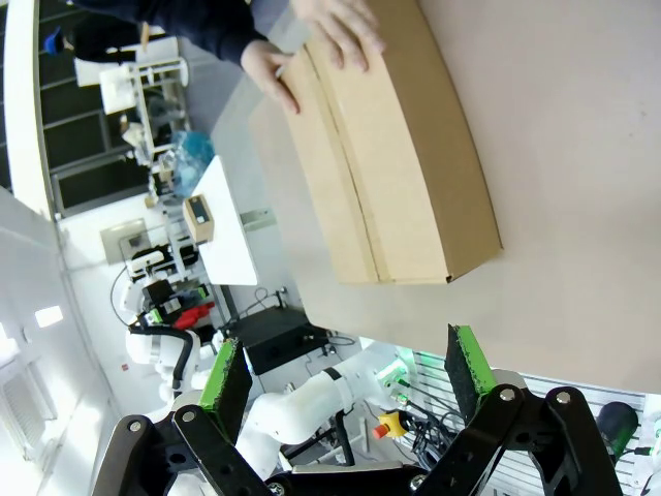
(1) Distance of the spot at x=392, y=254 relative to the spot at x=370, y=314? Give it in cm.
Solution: approx 32.2 centimetres
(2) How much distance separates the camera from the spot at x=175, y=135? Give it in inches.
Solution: Its depth is about 140.6 inches.
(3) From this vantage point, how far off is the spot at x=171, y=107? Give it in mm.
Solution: Close to 4098 millimetres.
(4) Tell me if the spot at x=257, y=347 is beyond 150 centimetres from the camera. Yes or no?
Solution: yes
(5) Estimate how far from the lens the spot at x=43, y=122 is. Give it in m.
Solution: I'd say 3.918 metres.
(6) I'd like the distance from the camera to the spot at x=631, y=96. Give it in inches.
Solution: About 9.3 inches from the camera.
